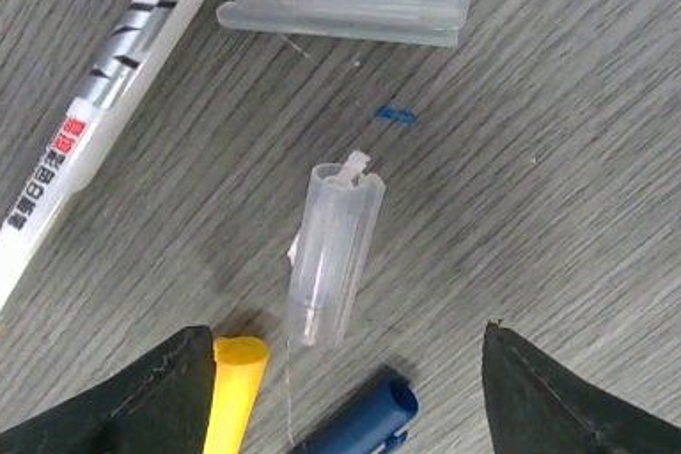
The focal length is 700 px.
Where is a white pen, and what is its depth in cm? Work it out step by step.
Position in the image: (167, 4)
Edge pixels: (93, 65), (143, 96)
Size in the image = sqrt((143 - 93)^2 + (96 - 65)^2) = 59 px
Physical size ≈ 1.0 cm
Depth = focal length * physical size / size in the image = 700 * 1.0 / 59 = 11.9 cm
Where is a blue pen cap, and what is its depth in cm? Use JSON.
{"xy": [359, 438], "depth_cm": 16.8}
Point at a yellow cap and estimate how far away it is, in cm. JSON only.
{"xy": [242, 355], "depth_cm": 15.8}
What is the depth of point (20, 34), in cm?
13.1
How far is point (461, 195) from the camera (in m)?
0.144
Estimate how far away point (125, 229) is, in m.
0.152
